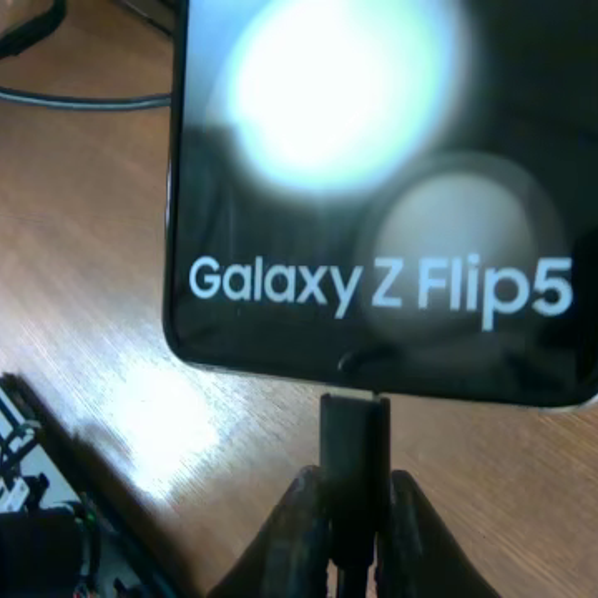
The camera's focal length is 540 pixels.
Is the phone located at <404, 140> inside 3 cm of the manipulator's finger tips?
No.
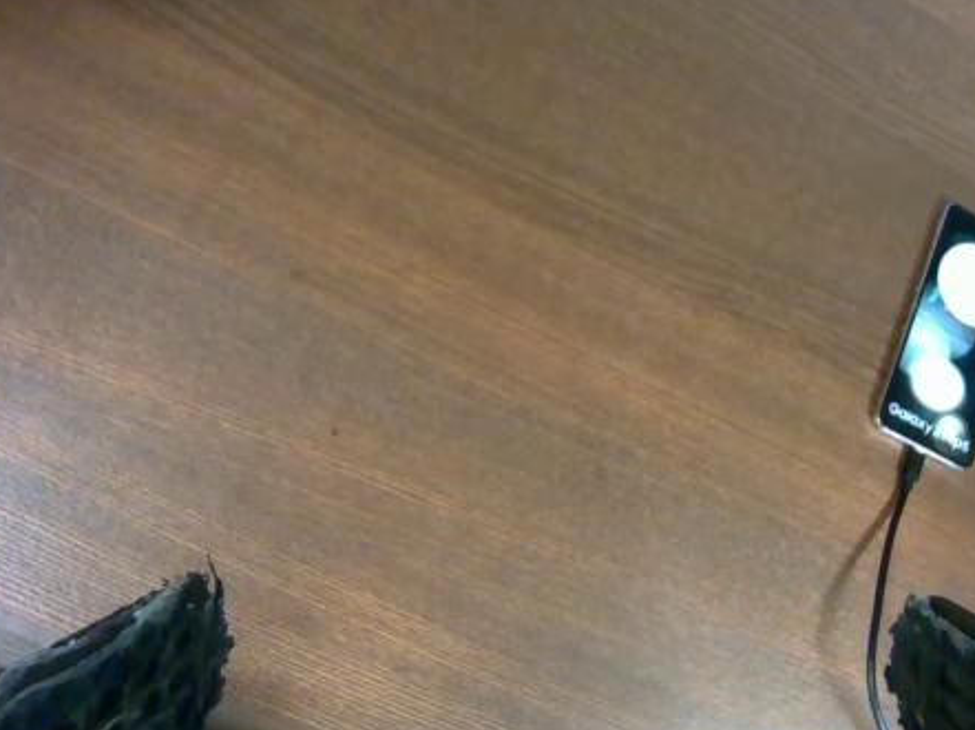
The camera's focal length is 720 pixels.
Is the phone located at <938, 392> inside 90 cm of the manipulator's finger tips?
Yes.
